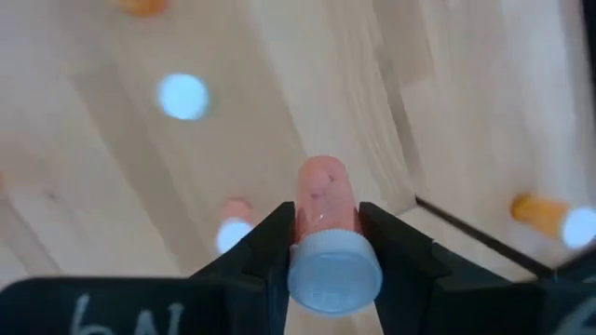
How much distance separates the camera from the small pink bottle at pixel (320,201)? 10.2 centimeters
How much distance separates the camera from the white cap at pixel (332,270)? 7.7 centimeters
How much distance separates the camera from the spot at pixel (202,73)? 23.1 centimeters
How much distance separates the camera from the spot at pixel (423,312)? 6.2 centimeters
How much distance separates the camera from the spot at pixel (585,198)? 39.8 centimeters
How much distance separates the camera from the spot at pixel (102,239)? 28.3 centimeters
